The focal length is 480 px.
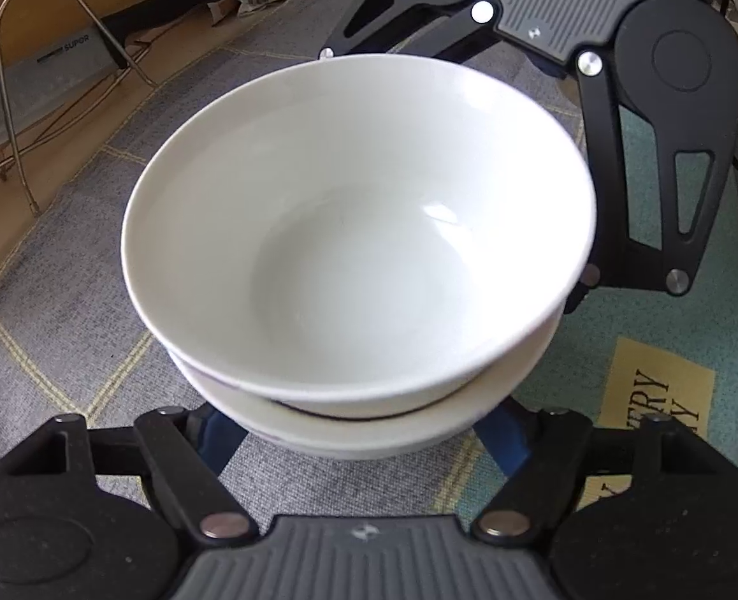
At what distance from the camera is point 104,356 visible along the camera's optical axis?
8.30 inches

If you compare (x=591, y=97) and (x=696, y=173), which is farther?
(x=696, y=173)

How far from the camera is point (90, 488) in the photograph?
2.48 inches

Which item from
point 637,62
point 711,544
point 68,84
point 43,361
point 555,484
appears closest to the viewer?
point 711,544

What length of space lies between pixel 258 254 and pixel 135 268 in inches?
1.81

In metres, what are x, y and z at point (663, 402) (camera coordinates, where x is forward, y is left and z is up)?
(0.172, -0.126, -0.045)

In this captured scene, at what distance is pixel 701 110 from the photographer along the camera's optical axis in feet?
0.322

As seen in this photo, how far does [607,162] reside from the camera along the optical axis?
11.9 centimetres

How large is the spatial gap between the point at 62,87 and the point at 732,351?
45.0 centimetres

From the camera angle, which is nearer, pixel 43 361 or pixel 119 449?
pixel 119 449

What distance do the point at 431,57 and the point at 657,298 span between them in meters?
0.153

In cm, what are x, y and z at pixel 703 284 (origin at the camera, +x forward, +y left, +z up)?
(19.9, -17.1, 0.5)

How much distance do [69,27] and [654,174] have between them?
41.7cm

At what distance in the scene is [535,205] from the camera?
0.373 ft

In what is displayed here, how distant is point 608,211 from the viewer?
12.2 centimetres

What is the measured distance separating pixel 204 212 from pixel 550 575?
4.58 inches

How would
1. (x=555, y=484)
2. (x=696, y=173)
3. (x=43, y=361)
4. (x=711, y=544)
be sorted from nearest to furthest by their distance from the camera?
(x=711, y=544), (x=555, y=484), (x=43, y=361), (x=696, y=173)

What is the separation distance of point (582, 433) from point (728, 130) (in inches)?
3.55

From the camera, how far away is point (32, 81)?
9.75 inches

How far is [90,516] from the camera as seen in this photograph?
0.187 ft

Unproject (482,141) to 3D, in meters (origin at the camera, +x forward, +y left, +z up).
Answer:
(0.126, -0.032, 0.044)

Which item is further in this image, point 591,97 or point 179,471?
point 591,97

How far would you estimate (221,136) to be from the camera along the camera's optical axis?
0.125 m
